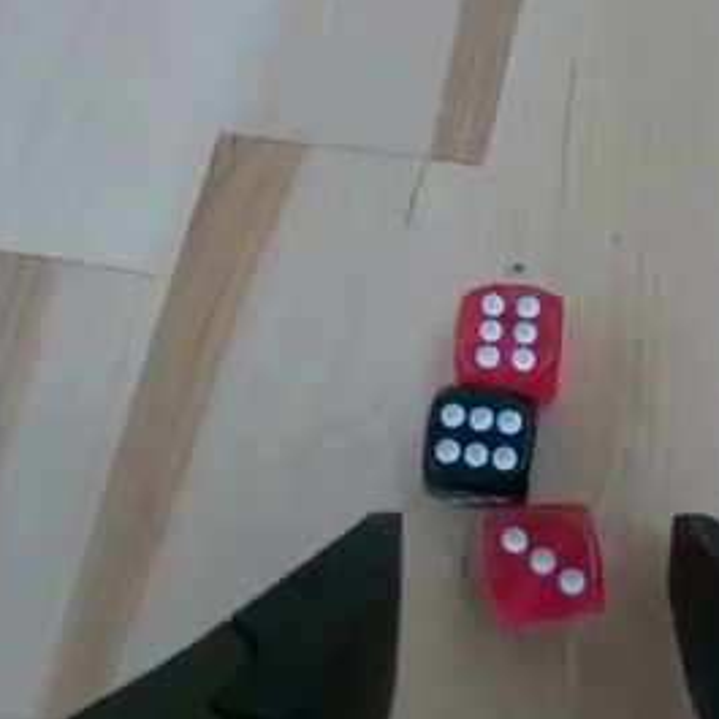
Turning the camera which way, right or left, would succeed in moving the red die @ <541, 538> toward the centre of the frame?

Right

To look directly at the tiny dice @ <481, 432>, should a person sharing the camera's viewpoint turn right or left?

Right

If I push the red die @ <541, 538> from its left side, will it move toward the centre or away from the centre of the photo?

Away from the centre

